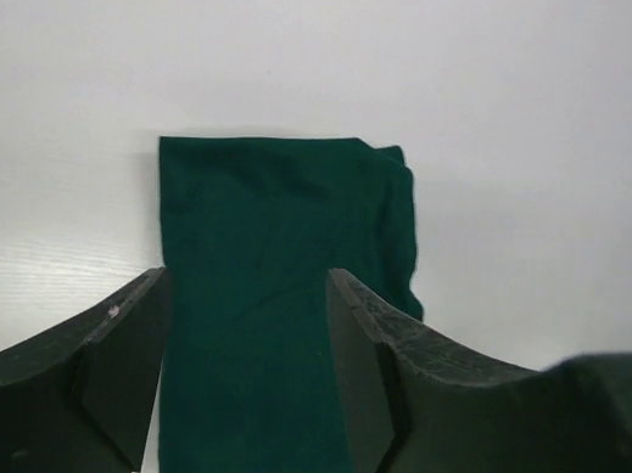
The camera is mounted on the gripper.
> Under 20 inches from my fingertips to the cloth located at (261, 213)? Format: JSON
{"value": true}
